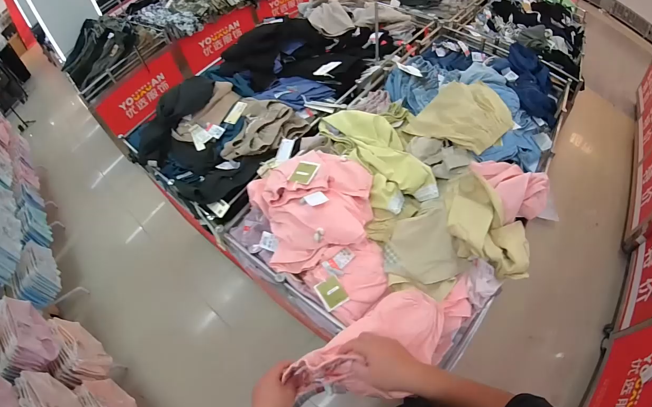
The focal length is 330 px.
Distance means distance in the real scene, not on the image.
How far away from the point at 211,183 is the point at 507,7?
86.51 inches

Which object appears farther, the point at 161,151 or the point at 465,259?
the point at 161,151

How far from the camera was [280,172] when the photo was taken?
33.87 inches

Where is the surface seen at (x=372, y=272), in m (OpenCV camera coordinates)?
(0.118, 0.175, 0.817)

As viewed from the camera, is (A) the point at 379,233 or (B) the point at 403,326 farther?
(A) the point at 379,233

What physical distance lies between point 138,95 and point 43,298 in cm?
151.1

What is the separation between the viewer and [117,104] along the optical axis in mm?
1901

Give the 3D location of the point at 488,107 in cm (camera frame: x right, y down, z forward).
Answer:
(50.0, -30.3, 88.9)

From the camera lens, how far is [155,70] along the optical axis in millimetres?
1991

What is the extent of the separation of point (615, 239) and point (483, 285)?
1.815 m

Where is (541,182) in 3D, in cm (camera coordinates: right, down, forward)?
(58.7, -6.6, 74.7)

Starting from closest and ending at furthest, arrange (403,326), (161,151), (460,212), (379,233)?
1. (403,326)
2. (460,212)
3. (379,233)
4. (161,151)

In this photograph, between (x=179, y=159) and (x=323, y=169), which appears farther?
(x=179, y=159)

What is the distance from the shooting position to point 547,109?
1.066 m

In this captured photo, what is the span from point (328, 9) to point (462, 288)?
4.789 feet

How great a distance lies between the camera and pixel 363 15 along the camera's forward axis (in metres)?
1.435

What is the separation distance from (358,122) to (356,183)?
25.5cm

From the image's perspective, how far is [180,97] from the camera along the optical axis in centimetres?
107.8

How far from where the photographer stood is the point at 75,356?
39.48 inches

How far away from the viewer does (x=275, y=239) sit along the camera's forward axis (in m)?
0.840

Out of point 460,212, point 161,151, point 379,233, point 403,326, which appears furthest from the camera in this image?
point 161,151

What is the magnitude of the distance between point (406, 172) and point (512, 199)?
31.6cm

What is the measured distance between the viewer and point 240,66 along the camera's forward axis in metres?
1.308
